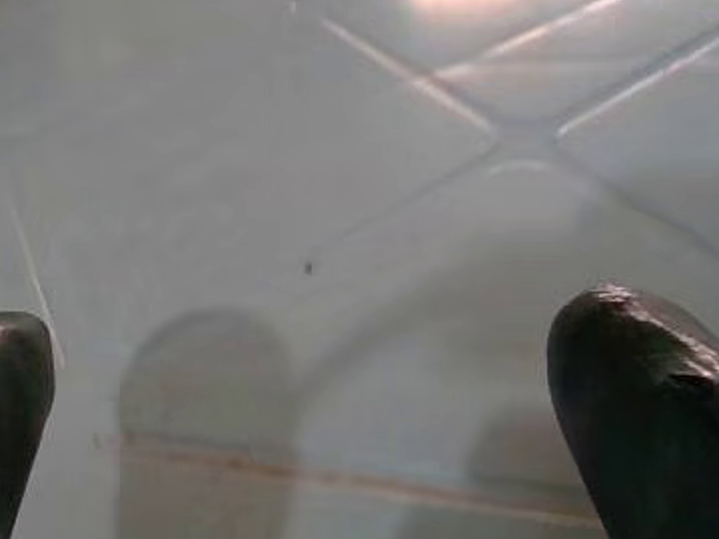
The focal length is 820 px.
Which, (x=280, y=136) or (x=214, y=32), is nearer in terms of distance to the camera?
(x=280, y=136)

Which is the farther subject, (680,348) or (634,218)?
(634,218)

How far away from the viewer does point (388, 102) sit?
0.662 ft

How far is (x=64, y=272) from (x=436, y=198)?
3.08 inches

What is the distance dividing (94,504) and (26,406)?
0.034 metres

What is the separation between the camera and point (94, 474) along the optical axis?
0.121 meters

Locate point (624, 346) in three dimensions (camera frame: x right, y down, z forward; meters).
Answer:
(0.027, 0.008, 0.090)

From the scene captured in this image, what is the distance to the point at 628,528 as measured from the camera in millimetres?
85

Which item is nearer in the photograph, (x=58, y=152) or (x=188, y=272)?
(x=188, y=272)

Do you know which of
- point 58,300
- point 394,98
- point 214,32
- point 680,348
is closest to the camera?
point 680,348

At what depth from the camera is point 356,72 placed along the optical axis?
222 millimetres

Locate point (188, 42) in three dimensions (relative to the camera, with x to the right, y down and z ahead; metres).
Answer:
(-0.055, -0.073, 0.262)

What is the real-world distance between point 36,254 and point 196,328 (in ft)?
0.164

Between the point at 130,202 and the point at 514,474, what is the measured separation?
0.352 ft

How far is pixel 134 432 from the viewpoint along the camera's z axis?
12.7 centimetres

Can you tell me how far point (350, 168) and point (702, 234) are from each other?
0.230ft

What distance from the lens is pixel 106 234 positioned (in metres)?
0.171

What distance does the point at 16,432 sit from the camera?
3.32 inches

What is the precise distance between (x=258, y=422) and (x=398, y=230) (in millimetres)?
52

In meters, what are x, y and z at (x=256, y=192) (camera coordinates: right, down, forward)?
(-0.023, -0.017, 0.179)

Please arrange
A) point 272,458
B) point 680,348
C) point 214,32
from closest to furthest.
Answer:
point 680,348 < point 272,458 < point 214,32

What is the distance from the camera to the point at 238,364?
0.139 metres

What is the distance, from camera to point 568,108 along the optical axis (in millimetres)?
190
